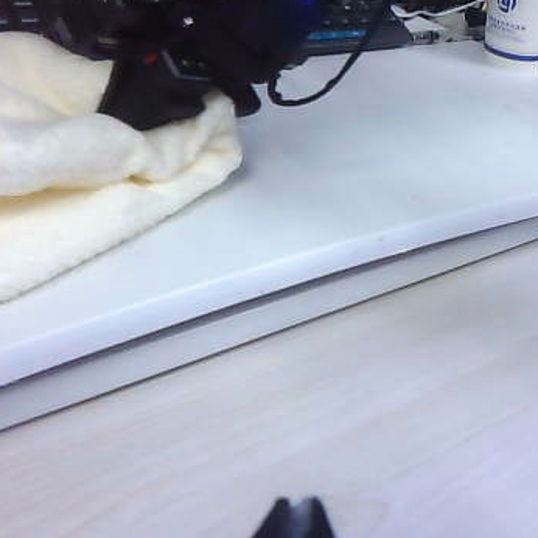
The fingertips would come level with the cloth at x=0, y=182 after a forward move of 181mm.
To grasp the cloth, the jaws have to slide left.
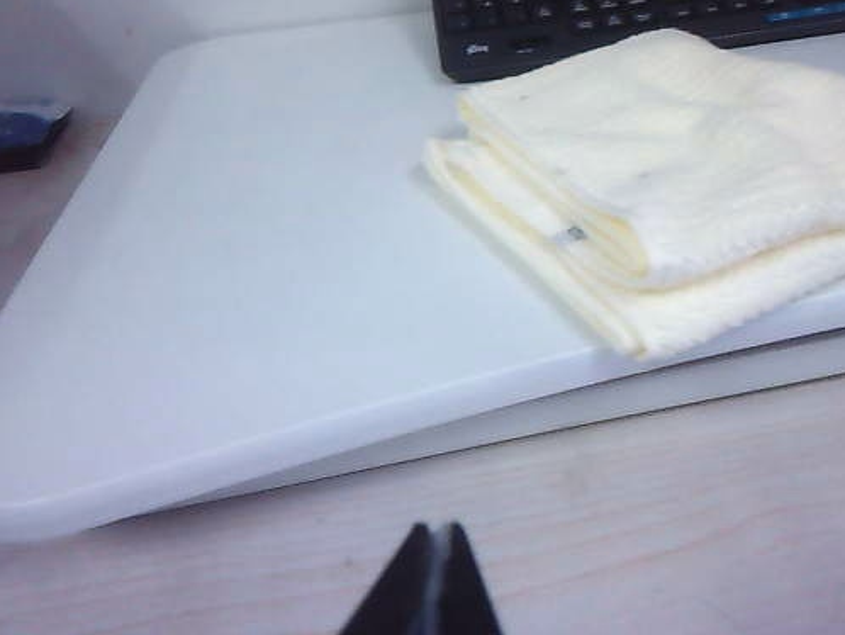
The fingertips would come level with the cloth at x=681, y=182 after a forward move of 196mm.
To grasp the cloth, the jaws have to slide right.
